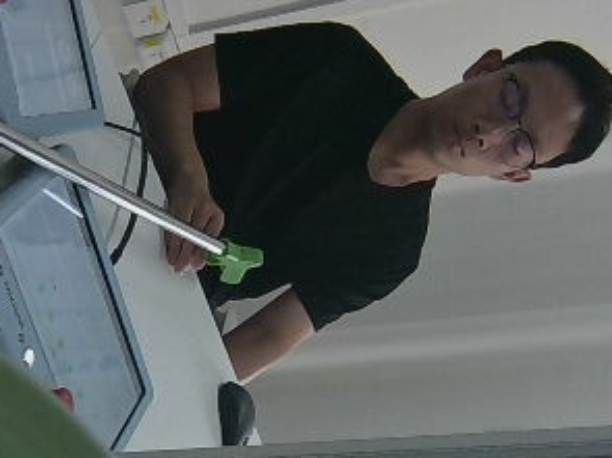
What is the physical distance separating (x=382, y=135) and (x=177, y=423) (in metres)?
0.510

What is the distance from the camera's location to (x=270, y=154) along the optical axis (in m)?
1.417

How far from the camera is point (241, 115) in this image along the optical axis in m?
1.421

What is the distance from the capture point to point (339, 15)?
7.774ft

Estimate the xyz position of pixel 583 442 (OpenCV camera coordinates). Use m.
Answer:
(0.120, 0.093, 0.430)

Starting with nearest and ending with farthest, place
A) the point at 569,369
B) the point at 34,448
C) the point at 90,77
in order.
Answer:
the point at 34,448
the point at 90,77
the point at 569,369

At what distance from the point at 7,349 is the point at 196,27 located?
1.767 m

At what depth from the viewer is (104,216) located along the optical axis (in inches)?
41.39

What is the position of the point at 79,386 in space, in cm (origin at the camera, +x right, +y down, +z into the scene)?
(-21.0, 14.7, 87.7)

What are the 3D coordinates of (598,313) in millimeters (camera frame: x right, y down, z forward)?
(730, 218, 2529)

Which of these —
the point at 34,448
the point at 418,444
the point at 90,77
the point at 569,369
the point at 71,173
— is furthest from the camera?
the point at 569,369

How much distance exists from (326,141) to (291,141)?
5.0 centimetres

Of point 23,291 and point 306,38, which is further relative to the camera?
point 306,38

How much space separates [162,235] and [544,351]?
159.4 centimetres

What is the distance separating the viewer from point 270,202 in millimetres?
1436

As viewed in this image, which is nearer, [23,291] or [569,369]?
[23,291]

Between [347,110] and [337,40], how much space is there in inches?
4.05

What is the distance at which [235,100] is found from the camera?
1.426 metres

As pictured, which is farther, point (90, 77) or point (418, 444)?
point (90, 77)

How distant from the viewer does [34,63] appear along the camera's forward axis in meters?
0.875

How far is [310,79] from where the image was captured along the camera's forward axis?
141.0cm

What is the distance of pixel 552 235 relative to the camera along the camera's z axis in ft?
8.197

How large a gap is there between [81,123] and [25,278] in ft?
0.667
